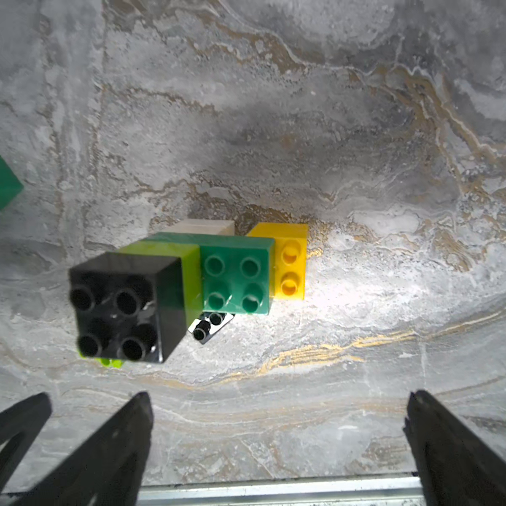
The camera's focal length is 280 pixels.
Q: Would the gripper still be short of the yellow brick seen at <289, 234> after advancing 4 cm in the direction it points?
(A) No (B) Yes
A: (B) Yes
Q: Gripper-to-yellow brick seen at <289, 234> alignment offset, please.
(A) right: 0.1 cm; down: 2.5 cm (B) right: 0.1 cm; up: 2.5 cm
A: (B) right: 0.1 cm; up: 2.5 cm
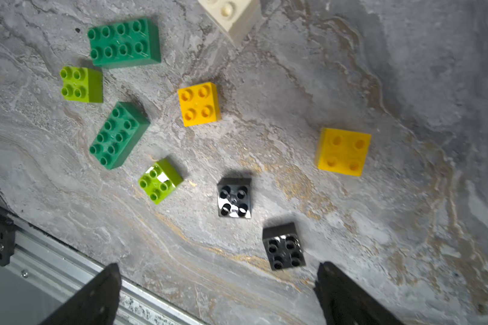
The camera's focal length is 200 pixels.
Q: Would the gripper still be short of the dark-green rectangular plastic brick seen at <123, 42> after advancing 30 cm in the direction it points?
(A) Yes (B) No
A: (B) No
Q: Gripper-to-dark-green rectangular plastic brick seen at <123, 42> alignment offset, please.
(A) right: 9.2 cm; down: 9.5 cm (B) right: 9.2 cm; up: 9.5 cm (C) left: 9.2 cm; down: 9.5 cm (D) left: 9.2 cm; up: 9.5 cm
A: (D) left: 9.2 cm; up: 9.5 cm
